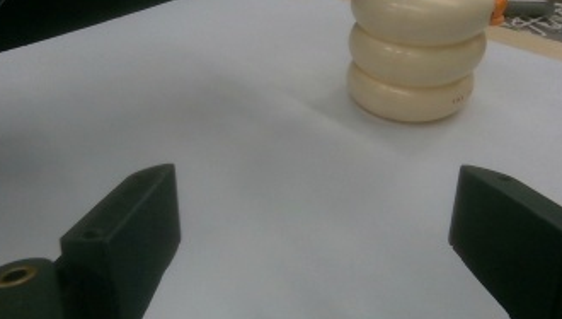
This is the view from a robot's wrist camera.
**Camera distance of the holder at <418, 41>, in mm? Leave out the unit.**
246

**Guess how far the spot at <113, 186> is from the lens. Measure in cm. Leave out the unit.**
26.0

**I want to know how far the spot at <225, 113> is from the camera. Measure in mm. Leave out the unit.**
320

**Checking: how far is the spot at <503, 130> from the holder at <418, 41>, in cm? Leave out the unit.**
10.5

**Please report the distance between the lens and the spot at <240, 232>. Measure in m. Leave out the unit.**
0.226

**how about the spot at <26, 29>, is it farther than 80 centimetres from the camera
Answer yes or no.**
no

